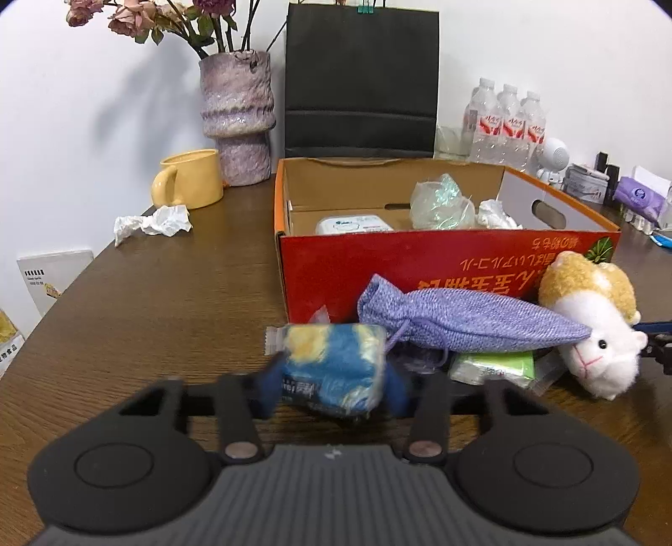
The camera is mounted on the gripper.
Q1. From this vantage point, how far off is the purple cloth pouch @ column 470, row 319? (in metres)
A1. 0.152 m, roughly.

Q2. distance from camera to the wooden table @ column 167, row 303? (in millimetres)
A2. Maybe 240 mm.

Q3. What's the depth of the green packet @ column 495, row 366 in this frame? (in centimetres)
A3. I'd say 15.6 cm.

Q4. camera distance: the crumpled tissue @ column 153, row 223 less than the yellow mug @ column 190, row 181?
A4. yes

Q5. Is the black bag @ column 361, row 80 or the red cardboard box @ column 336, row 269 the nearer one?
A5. I'd say the red cardboard box.

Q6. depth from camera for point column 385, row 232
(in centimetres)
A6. About 17.9 cm.

